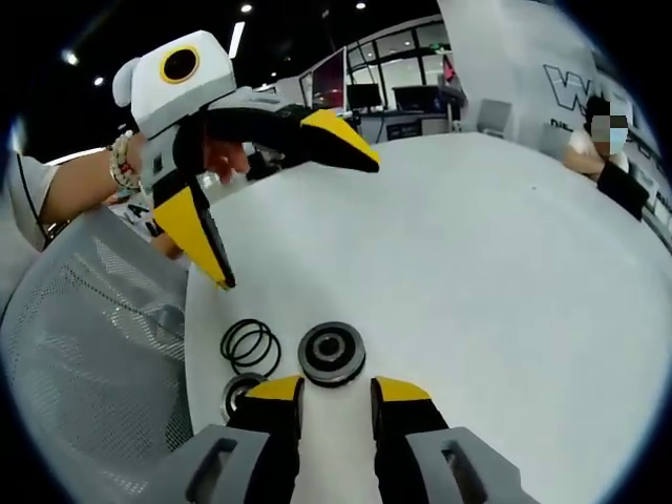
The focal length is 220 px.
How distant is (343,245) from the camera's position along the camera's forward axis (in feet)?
0.79

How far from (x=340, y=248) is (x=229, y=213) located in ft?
0.95

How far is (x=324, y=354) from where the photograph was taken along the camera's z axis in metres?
0.13

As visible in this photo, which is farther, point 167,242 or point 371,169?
point 167,242

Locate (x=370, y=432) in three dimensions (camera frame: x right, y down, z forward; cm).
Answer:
(1.8, 9.5, 10.2)

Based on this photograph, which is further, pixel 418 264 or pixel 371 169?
pixel 418 264

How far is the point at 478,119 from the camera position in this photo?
1.52 metres

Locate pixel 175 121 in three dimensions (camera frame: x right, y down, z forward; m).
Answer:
(-0.109, -0.099, 0.094)

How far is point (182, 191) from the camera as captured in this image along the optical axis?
79 mm

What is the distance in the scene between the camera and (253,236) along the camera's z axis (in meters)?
0.30

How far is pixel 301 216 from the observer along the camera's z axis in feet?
1.02

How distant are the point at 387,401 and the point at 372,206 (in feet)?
0.87

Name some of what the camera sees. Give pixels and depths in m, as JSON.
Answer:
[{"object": "wheel", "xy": [332, 354], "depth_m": 0.128}, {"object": "white desk", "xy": [471, 263], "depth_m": 0.185}]

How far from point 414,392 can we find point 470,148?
0.70 m

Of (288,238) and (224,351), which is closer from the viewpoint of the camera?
(224,351)

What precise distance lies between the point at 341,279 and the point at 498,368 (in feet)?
0.49

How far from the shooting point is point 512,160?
0.42 m

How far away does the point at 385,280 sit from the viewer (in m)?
0.19
